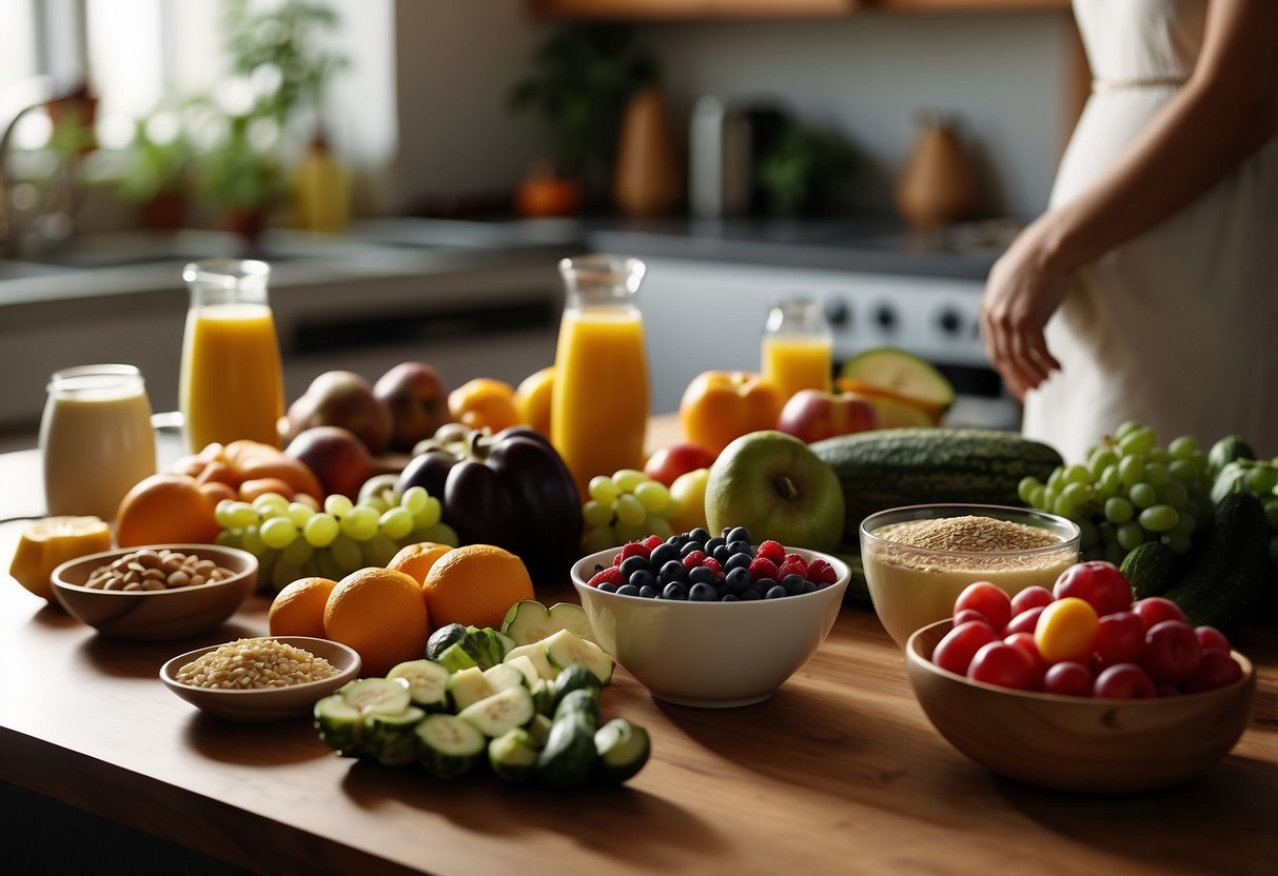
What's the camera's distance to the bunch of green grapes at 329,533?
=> 163 centimetres.
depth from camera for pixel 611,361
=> 192 centimetres.
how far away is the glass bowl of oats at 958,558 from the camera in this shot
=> 141 centimetres.
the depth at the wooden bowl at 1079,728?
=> 123 centimetres.
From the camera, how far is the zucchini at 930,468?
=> 174 centimetres.
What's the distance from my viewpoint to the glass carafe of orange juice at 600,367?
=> 192 centimetres.
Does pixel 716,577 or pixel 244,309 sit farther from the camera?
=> Pixel 244,309.
